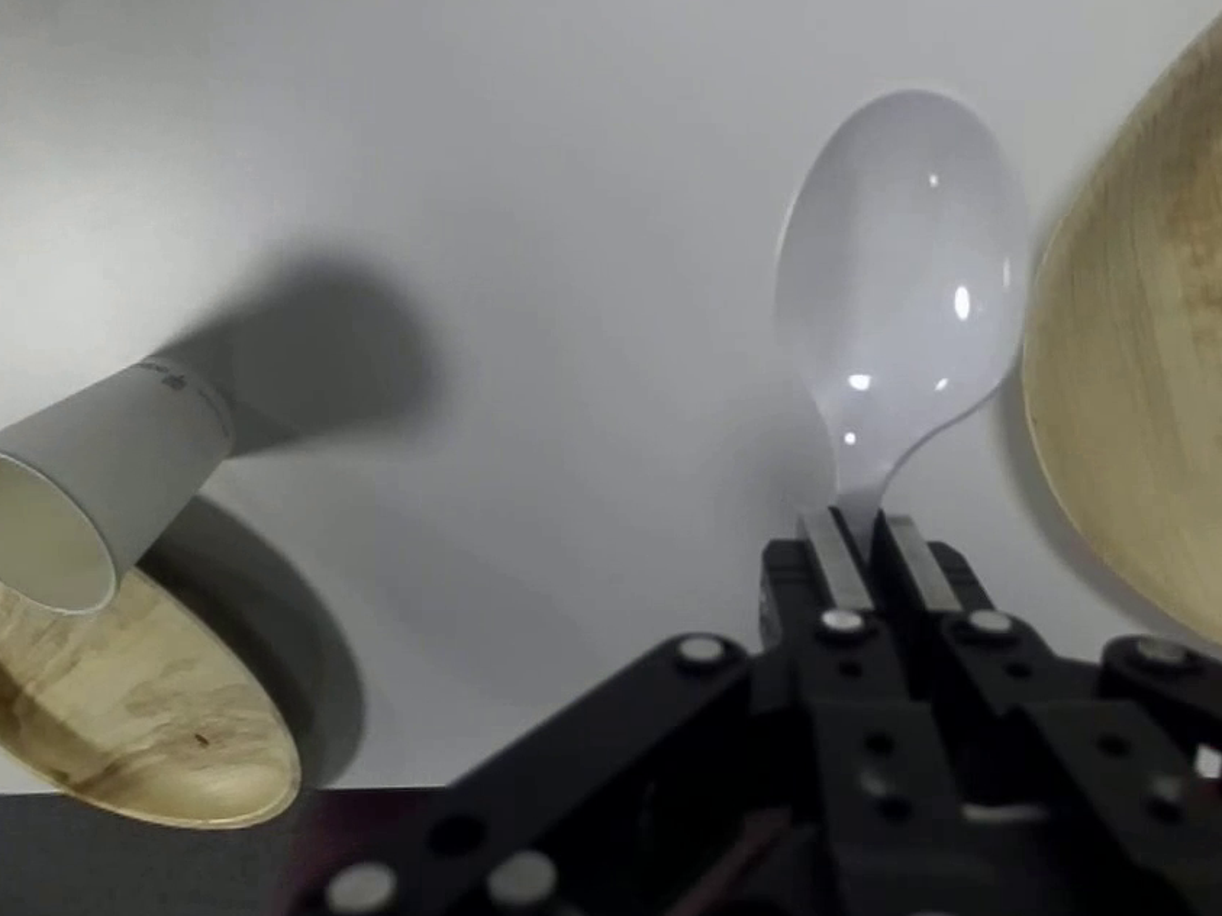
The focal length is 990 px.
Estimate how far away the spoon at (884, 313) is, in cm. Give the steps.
True span ≈ 4.1 cm
Edges: (774, 313), (1022, 313)
Span in pixels = 1022 - 774 = 248 px
Depth = focal length × true span / span in pixels = 990 × 4.1 / 248 = 16.4 cm
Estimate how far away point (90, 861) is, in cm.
247.0
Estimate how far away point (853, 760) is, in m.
0.092
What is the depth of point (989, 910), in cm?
7.4
